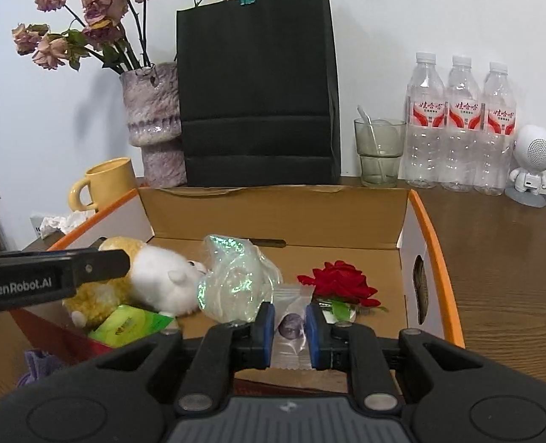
Please tell me the depth of the plush toy seen at (153, 277) as seen from the camera. (Unit: cm)
=> 24.8
Check which of the iridescent wrapper seen at (234, 273) and the point at (399, 78) is farther from the camera.
=> point at (399, 78)
At what distance from the camera does the point at (100, 296) appear? (Unit: cm)
=> 23.4
